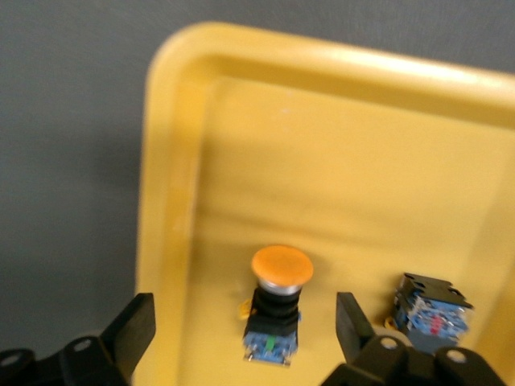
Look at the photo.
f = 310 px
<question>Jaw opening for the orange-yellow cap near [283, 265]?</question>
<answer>Side to side, the width of the orange-yellow cap near [283, 265] is about 3.8cm.</answer>
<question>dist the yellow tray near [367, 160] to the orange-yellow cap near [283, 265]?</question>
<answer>The 3D distance between the yellow tray near [367, 160] and the orange-yellow cap near [283, 265] comes to 8.3cm.</answer>
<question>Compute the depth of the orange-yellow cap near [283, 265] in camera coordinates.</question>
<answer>Seen from the camera, the orange-yellow cap near [283, 265] lies at a depth of 19.1cm.</answer>
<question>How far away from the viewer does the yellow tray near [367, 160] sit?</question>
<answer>The estimated depth of the yellow tray near [367, 160] from the camera is 19.3cm.</answer>
